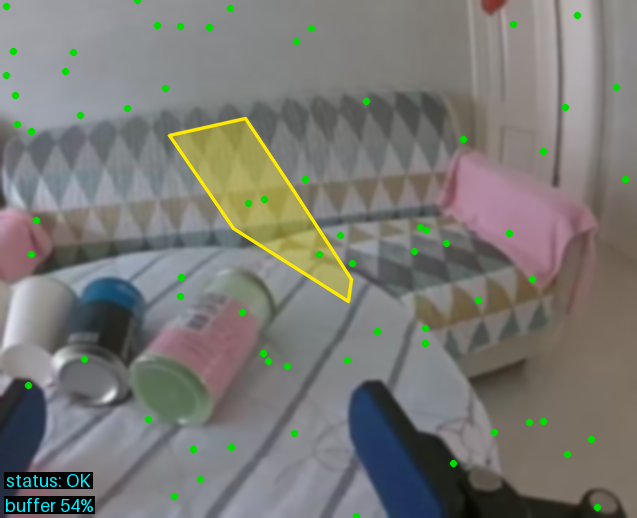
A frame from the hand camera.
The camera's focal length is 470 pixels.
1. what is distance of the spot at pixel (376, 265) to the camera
1.30 m
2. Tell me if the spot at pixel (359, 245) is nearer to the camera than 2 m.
yep
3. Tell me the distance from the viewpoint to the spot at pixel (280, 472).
0.27 m
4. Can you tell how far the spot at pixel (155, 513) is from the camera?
0.24 m
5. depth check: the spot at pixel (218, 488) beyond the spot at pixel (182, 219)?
nope
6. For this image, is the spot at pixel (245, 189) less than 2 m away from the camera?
yep
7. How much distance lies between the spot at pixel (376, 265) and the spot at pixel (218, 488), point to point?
1.07 m
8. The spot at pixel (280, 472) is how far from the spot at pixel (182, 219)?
1.20 m
